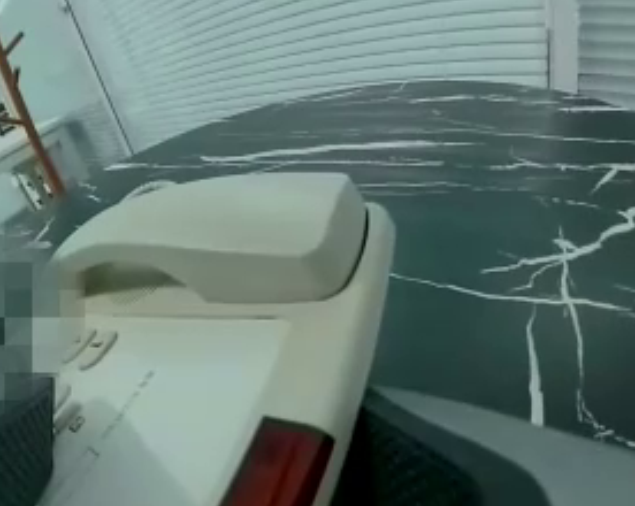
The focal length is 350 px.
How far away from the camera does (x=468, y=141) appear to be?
32.7cm

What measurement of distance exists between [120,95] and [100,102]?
11.6 cm

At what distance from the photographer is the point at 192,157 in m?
0.426

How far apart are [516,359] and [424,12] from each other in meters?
0.512

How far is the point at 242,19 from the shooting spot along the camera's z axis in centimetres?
57.9

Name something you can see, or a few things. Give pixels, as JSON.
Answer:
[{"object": "phone", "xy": [205, 334]}]

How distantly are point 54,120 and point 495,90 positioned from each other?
1.396 m

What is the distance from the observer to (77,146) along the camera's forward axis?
1.109 m

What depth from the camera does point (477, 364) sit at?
160 millimetres

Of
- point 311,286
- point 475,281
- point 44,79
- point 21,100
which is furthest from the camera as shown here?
point 44,79

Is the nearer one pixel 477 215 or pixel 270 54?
pixel 477 215

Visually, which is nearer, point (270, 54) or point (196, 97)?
point (270, 54)

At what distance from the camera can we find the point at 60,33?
753 millimetres

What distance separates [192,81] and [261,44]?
0.727 ft

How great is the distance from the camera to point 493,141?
0.320 m

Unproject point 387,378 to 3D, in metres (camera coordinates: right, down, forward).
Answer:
(0.033, 0.056, 0.160)

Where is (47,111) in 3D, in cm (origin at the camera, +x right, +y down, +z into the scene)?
(-108.1, -59.0, 106.1)

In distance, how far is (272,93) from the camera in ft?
2.162
